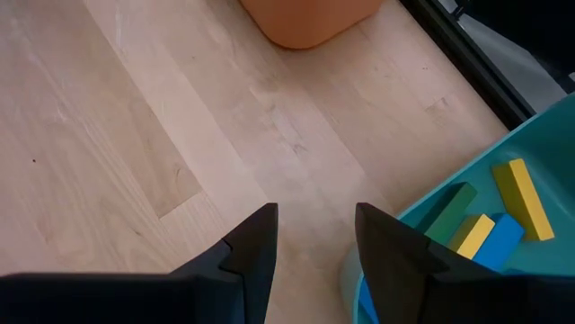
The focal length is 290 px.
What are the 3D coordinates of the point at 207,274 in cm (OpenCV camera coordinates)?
(-1.6, 2.2, 5.8)

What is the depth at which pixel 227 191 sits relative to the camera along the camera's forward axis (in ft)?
0.91

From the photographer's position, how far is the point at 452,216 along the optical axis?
10.12 inches

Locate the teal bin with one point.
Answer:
[449,184]

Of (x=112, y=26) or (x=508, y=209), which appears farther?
(x=112, y=26)

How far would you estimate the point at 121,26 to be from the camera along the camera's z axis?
1.015 ft

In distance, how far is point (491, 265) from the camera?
0.854 ft

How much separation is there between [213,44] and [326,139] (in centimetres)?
15.8

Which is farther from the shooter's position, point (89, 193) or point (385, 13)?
point (385, 13)

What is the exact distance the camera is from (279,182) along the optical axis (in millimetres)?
283

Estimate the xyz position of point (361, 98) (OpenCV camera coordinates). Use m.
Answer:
(0.076, -0.068, 0.307)

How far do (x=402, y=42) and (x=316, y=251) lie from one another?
24.4 centimetres

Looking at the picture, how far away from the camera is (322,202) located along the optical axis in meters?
0.28

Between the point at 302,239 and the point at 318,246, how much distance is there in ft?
0.05

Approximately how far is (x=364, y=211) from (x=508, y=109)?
291 mm

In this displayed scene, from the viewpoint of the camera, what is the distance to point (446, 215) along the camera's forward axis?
0.843ft

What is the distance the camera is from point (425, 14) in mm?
318
